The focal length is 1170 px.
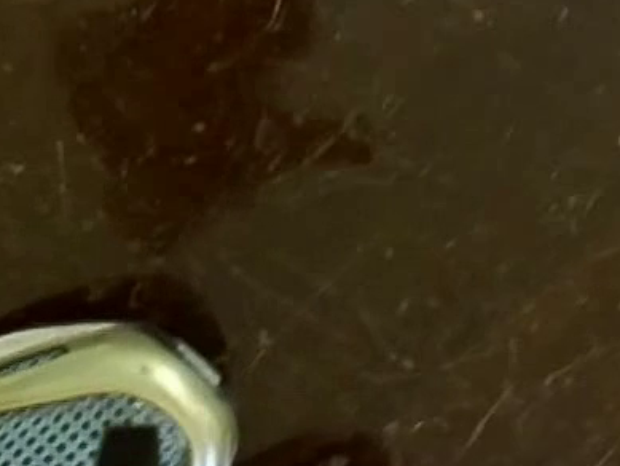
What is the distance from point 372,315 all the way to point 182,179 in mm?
79

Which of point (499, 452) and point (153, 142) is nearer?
point (153, 142)

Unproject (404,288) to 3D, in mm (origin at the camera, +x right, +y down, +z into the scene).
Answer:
(32, 19, 400)

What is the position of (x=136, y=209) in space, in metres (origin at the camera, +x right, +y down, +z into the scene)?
(-0.057, -0.007, 0.384)

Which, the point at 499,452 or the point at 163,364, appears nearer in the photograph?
the point at 163,364

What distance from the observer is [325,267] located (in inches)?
15.56

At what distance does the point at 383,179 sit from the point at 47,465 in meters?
0.14

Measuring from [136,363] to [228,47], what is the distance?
0.354ft

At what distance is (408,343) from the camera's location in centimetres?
40.3

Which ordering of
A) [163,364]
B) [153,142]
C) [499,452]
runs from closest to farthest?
[163,364] → [153,142] → [499,452]

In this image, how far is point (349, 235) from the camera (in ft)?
1.29

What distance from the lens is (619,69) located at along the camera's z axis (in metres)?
0.39

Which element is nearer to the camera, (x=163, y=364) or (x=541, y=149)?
(x=163, y=364)

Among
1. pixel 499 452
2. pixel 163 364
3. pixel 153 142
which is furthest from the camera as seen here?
pixel 499 452

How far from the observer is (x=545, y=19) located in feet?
1.27

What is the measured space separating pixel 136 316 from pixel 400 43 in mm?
125

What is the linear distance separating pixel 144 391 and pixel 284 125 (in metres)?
0.10

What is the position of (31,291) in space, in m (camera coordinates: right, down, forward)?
(-0.093, 0.019, 0.384)

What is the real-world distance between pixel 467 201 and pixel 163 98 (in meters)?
0.11

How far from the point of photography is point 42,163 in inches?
14.88

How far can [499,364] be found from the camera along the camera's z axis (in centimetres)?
40.9

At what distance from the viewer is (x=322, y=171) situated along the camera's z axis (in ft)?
1.28

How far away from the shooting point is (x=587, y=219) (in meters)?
0.40
